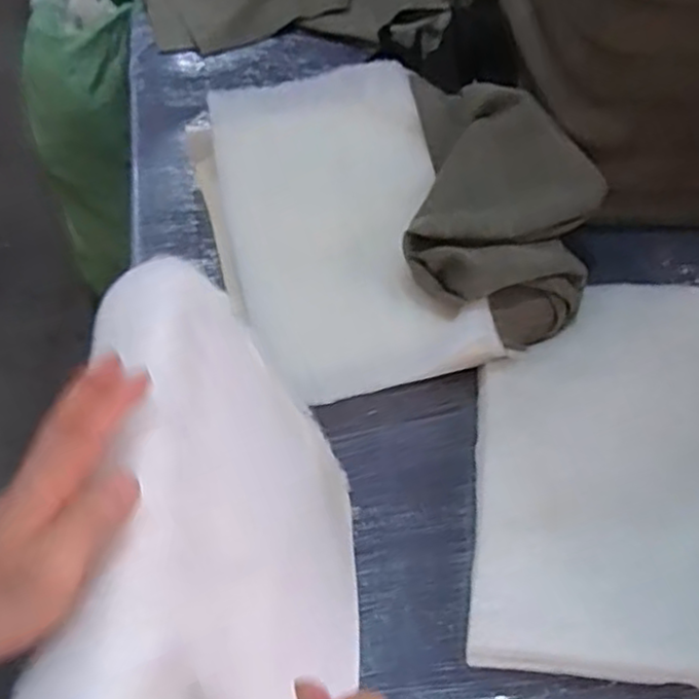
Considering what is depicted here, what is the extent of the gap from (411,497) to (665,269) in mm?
546

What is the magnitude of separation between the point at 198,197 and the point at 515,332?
20.69 inches

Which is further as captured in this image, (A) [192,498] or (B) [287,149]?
(B) [287,149]

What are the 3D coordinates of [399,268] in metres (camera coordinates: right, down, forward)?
(0.062, -0.093, 0.959)

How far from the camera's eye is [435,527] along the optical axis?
0.819 meters

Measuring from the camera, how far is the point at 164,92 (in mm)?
1270

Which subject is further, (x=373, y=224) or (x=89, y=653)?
(x=373, y=224)

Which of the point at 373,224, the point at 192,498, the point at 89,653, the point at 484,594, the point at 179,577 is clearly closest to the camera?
the point at 89,653

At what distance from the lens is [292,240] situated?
1.013 meters

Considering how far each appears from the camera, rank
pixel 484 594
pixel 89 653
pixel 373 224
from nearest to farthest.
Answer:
pixel 89 653 → pixel 484 594 → pixel 373 224

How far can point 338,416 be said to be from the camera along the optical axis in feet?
2.948

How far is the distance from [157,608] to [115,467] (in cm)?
8.1

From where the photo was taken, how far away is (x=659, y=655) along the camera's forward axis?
2.210 ft

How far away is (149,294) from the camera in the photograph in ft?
1.602

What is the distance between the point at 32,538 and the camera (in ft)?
1.103

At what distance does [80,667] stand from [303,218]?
30.18 inches

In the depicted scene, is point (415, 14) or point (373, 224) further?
point (415, 14)

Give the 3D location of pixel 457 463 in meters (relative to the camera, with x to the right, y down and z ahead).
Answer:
(0.133, 0.147, 0.869)

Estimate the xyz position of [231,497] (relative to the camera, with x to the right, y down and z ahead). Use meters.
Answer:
(-0.084, 0.106, 0.485)

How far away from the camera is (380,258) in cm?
97.2

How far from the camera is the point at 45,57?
4.490ft

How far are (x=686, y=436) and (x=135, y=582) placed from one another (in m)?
0.697

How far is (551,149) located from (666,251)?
10.08 inches
